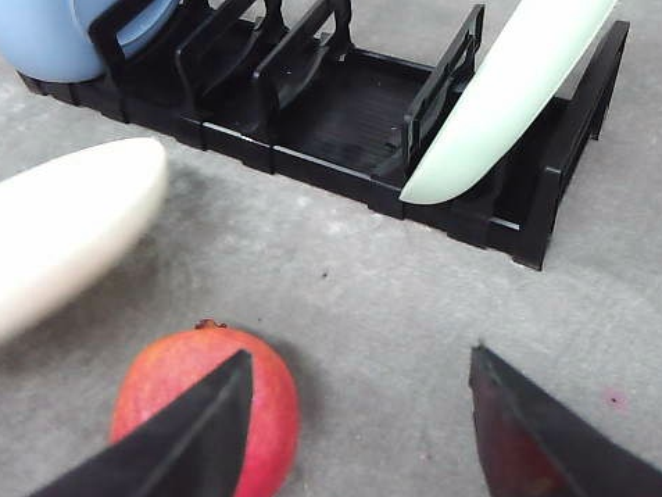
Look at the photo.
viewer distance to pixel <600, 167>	37 centimeters
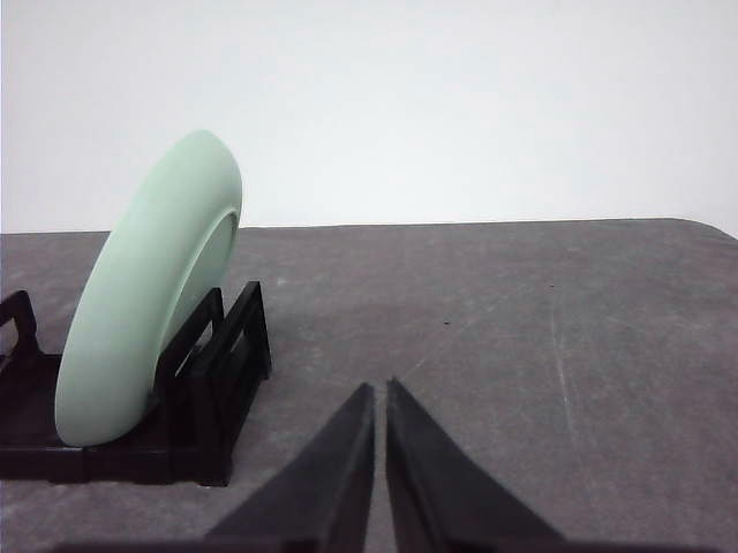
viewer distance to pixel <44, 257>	65 centimeters
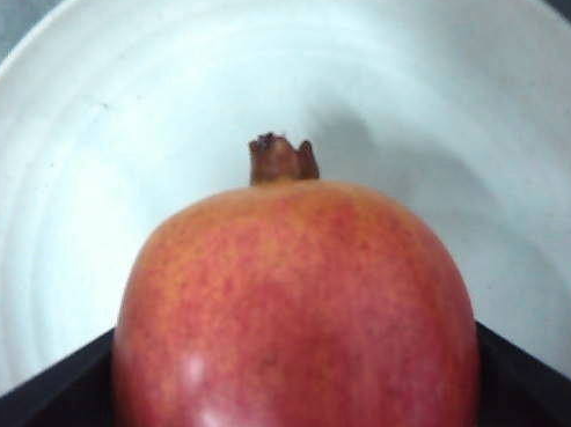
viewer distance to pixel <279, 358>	8 centimeters
